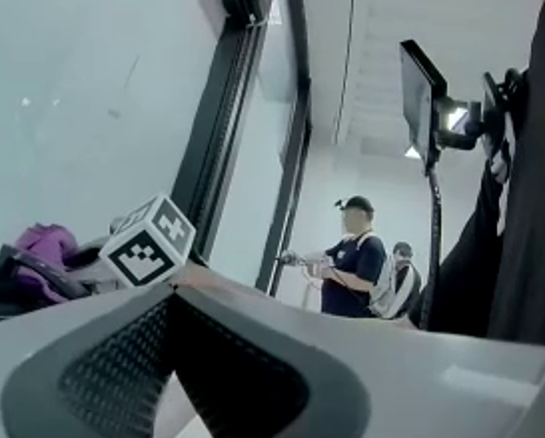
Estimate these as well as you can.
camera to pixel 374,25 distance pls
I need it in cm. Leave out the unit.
186.1

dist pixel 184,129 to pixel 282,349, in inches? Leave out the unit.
25.3

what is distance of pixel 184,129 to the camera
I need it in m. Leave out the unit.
0.644

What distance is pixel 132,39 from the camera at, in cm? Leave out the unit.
38.9

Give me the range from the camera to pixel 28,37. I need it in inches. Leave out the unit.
8.6

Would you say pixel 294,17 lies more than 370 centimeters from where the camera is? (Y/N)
N

